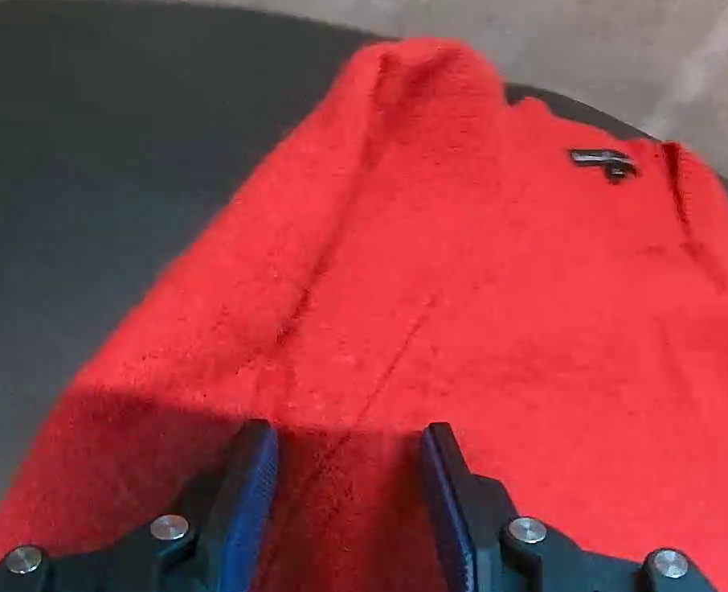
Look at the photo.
Input: I'd like the distance from the camera to the point at column 292, row 555. Answer in a sentence.
Output: The camera is separated from the point at column 292, row 555 by 10.1 centimetres.
Input: Camera-to-point at column 534, row 297 range? Answer in a sentence.
Output: The distance from the camera to the point at column 534, row 297 is 15.9 centimetres.
Input: the point at column 506, row 287 or the point at column 45, row 349 nearer to camera
Answer in a sentence.
Output: Out of the point at column 506, row 287 and the point at column 45, row 349, closest to the camera is the point at column 45, row 349.
